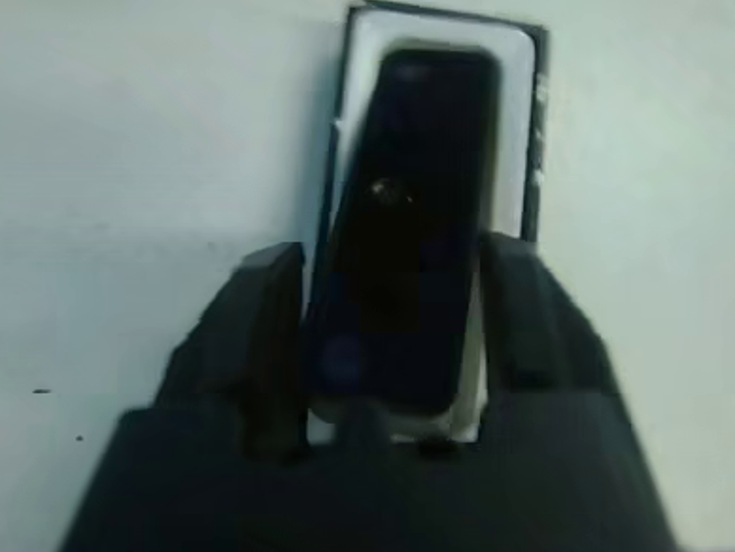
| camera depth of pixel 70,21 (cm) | 15 |
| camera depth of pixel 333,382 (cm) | 12 |
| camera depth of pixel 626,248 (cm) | 15 |
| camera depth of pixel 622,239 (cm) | 15 |
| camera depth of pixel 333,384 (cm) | 12 |
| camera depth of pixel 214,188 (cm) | 14 |
